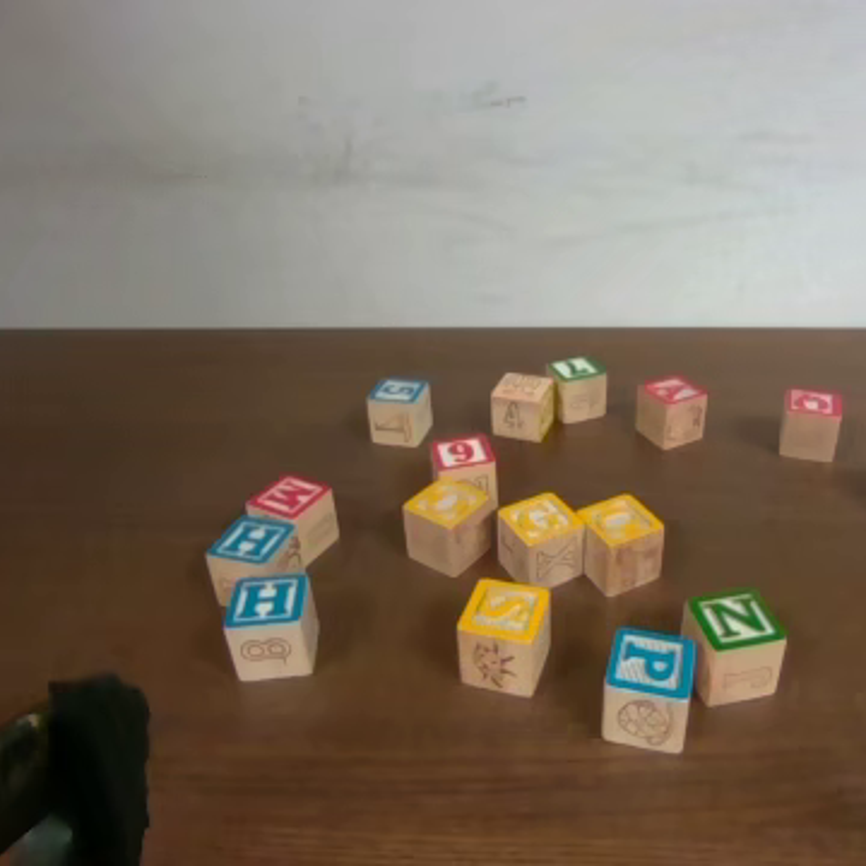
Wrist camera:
Which way would a fan aimed from the stray cube at (650,681) at the blue-faced cube at (270,612) push the air, left or right as seen by the camera? -> left
Would a leftward swipe starting at the blue-faced cube at (270,612), as seen by the camera, head toward the stray cube at (650,681)? -> no
